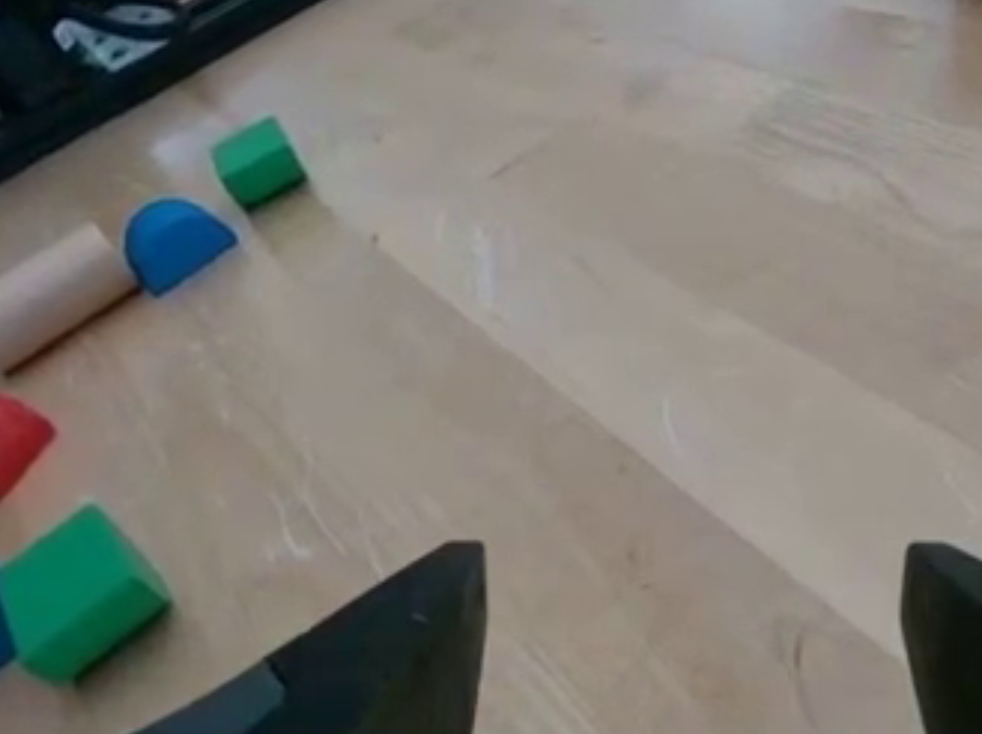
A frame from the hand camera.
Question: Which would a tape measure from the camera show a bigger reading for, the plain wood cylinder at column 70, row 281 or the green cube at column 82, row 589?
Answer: the plain wood cylinder

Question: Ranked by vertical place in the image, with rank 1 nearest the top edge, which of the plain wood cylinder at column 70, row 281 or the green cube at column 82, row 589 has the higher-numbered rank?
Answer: the green cube

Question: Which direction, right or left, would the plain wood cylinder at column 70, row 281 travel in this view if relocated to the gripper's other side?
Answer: right

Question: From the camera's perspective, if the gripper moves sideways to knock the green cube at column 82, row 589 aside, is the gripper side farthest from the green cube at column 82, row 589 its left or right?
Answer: right

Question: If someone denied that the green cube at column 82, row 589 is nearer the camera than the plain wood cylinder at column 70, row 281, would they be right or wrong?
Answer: wrong

